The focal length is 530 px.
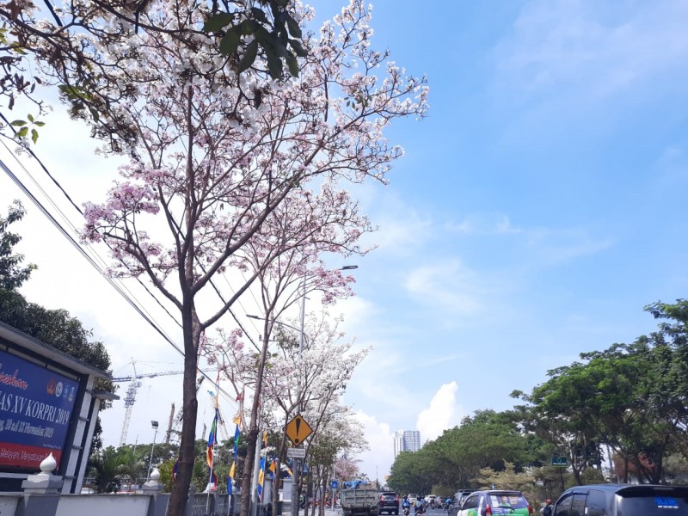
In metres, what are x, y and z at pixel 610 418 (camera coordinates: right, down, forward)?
(14.46, 8.71, 28.59)

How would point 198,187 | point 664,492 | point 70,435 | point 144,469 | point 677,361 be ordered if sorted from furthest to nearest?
point 144,469 > point 677,361 > point 70,435 > point 198,187 > point 664,492

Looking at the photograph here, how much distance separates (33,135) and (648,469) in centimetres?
4150

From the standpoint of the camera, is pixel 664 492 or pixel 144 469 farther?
pixel 144 469

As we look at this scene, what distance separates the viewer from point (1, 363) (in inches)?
497

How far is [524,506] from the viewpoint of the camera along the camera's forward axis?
43.3 feet

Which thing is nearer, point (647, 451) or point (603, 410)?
point (603, 410)

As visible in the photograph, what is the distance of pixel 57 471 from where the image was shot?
50.6ft

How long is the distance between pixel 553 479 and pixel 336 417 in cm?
2262

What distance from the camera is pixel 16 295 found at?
75.3 ft

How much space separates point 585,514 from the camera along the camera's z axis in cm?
743

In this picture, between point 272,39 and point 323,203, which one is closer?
point 272,39

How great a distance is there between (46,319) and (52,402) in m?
10.8

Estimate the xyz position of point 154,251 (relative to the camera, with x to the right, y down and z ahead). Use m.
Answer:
(-3.72, -0.13, 10.33)

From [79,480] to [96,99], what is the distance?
49.9 ft

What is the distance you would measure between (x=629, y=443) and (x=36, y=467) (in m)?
27.6

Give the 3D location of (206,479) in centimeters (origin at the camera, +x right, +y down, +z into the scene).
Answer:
(-1019, 1645, 3909)

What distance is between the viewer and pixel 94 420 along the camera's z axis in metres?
17.8

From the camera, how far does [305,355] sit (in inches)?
989

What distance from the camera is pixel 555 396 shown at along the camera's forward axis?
97.3 feet

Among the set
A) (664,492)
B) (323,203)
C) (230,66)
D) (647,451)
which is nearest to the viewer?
(230,66)

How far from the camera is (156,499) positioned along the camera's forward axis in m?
13.4

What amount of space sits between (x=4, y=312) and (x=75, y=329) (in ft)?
10.6
